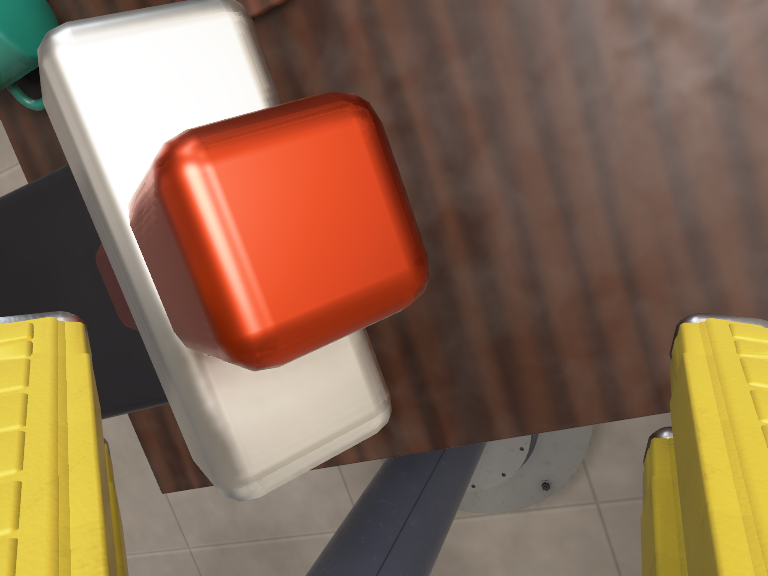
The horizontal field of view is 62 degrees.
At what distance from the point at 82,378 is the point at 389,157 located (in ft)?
0.24

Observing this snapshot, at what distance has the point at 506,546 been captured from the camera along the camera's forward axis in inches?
60.12

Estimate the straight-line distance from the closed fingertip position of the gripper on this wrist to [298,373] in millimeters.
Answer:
47

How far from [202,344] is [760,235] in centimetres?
46.4

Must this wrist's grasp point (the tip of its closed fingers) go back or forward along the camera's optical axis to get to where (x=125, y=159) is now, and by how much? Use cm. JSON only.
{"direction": "forward", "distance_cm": 2.0}

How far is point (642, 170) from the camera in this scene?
0.49 metres

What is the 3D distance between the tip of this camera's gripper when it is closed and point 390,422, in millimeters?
497

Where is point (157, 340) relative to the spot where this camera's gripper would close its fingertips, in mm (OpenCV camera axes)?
(-62, -10, 29)

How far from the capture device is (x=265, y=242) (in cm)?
12.0

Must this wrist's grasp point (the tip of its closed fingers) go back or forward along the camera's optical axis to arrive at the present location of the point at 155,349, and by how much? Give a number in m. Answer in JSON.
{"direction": "forward", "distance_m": 0.034}

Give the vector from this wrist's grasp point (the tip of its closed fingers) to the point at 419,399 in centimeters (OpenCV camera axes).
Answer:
(3.3, 8.2, 46.7)

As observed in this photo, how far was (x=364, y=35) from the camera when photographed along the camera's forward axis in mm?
539

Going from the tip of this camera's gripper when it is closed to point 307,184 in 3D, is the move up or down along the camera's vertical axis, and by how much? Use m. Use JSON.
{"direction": "up", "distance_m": 0.044}

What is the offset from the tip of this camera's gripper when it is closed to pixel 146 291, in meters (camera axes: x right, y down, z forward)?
(-0.063, -0.023, 0.025)

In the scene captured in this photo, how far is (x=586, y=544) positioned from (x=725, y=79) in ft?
4.11

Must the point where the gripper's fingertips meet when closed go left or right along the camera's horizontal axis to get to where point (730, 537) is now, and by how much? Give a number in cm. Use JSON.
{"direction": "right", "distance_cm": 4.3}

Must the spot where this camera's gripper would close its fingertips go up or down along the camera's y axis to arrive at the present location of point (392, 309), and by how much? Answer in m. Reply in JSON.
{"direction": "up", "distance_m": 0.020}

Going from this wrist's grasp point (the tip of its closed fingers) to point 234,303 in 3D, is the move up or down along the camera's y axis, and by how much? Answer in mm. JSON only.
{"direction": "up", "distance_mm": 21}

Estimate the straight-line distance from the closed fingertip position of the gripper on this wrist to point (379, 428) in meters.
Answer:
0.06

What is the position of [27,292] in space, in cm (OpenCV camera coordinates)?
(-23.2, 0.3, 41.8)
